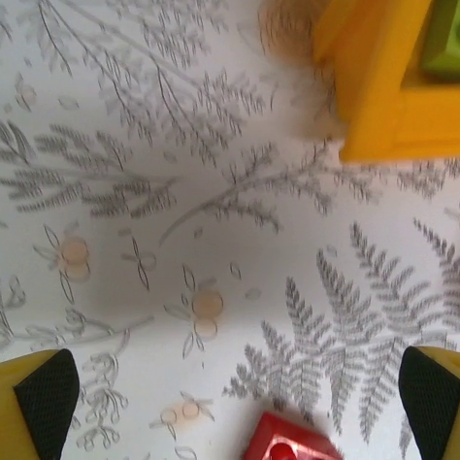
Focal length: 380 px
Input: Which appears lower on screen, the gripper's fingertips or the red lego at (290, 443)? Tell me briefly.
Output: In the frame, the red lego at (290, 443) appears lower than the gripper's fingertips.
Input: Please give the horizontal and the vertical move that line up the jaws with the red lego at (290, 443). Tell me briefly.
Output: 2.1 centimetres to the right and 6.1 centimetres down, then it's aligned.
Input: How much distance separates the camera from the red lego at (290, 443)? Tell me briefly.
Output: Roughly 13.9 centimetres from the viewpoint.
